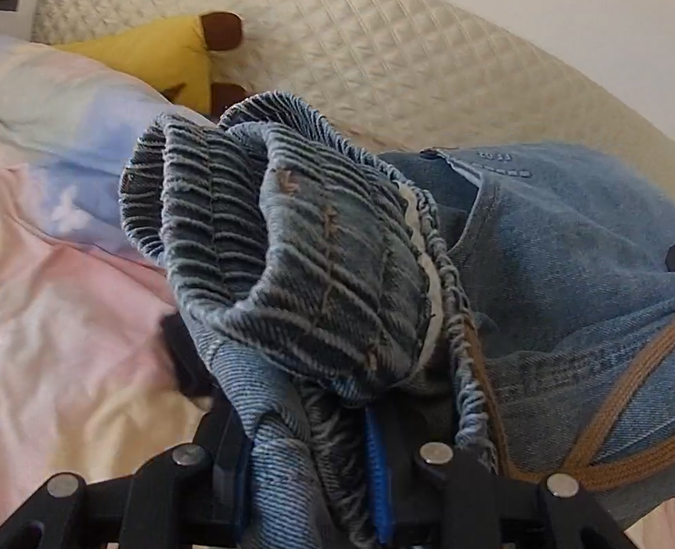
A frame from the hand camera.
* **the spot at (89, 327) camera depth:** 40 cm
* **depth of the yellow plush toy @ (169, 63):** 69 cm
* **depth gap the spot at (85, 115) vs the spot at (46, 329):** 12 cm
* **d(the spot at (89, 327), the yellow plush toy @ (169, 63)):** 54 cm
* **camera range to the spot at (169, 366):** 41 cm
* **depth of the spot at (257, 450):** 8 cm
